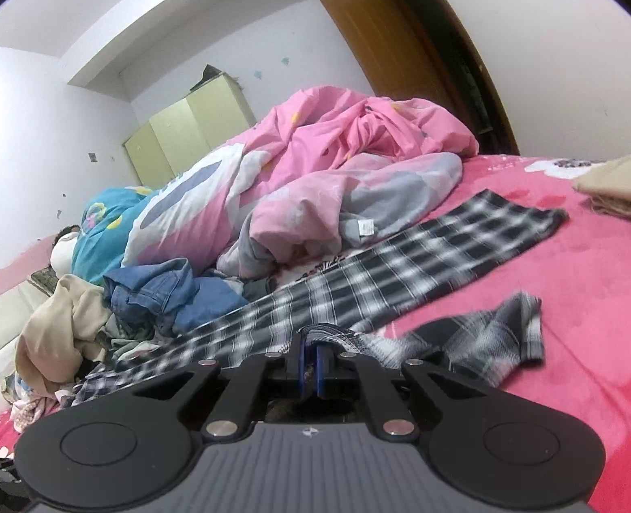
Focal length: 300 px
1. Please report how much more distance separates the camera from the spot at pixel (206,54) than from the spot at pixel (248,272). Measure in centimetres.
155.4 cm
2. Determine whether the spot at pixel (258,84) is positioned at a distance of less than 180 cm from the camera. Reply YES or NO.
NO
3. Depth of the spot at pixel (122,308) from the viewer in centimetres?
56.7 cm
